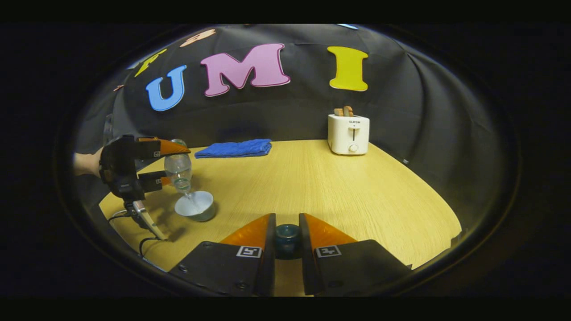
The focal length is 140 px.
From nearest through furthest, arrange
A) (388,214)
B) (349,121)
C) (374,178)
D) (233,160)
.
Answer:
1. (388,214)
2. (374,178)
3. (349,121)
4. (233,160)

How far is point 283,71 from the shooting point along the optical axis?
369mm

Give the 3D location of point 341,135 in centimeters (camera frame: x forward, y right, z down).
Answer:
(40.2, 18.4, -13.2)

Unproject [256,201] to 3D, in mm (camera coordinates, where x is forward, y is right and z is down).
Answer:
(257, -58, 68)

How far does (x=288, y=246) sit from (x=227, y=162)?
16.63 inches

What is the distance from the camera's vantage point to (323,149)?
500mm

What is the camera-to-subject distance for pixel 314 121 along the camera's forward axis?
55.2 centimetres

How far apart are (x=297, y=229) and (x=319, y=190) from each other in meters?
0.173

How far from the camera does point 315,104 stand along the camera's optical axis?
19.35 inches

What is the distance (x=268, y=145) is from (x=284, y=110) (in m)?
0.183

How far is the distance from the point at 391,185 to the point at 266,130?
1.811 ft

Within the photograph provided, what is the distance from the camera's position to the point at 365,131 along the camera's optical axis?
0.373 meters

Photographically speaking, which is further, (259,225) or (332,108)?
(332,108)

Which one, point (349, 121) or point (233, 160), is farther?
point (233, 160)

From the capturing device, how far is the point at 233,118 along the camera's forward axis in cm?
53.7

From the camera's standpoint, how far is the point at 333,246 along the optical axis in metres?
0.070

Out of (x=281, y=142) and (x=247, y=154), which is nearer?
(x=247, y=154)

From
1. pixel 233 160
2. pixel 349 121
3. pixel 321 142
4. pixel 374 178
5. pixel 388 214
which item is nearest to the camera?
pixel 388 214

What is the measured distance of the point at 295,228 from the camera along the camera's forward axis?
0.117 metres

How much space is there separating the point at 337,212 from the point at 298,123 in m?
0.477

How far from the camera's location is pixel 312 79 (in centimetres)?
39.6

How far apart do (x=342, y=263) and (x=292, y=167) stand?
0.337 metres

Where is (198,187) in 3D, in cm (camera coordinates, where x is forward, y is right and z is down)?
(30.8, -24.0, 5.2)
